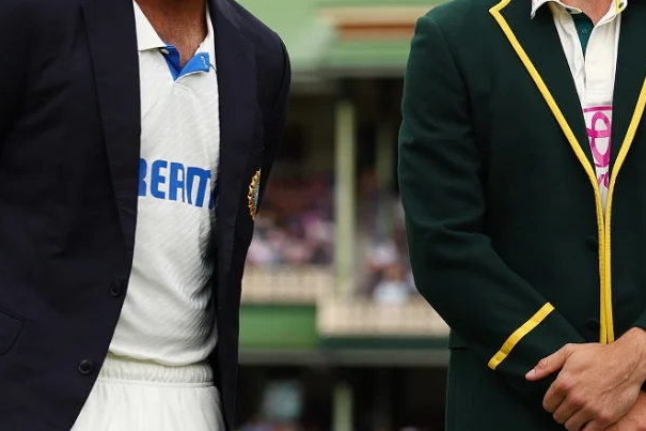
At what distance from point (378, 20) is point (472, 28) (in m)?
31.5

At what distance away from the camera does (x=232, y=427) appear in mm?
5092

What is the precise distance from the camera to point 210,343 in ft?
16.5

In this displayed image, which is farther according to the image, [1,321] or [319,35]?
[319,35]

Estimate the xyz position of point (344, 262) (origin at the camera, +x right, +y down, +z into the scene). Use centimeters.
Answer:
(37, 81, 3733)

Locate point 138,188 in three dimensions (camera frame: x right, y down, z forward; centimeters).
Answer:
(-41, -6, 484)

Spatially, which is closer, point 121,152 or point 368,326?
point 121,152

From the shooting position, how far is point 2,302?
4786 mm

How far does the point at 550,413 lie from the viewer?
4927mm

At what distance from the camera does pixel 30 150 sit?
15.9 feet

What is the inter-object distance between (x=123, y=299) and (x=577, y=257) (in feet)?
3.43

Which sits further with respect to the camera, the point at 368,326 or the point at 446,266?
the point at 368,326

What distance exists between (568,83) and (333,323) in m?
30.5

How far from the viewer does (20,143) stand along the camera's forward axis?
16.0 ft

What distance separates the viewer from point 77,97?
15.9 ft

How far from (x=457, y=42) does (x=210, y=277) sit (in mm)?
813

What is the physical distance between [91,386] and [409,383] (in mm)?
33170

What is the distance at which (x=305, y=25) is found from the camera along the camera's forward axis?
139 ft

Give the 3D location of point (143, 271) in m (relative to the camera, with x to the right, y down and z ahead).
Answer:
(-0.40, 0.12, 4.87)

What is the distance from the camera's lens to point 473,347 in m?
5.01

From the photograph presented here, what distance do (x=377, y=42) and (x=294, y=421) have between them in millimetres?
6686
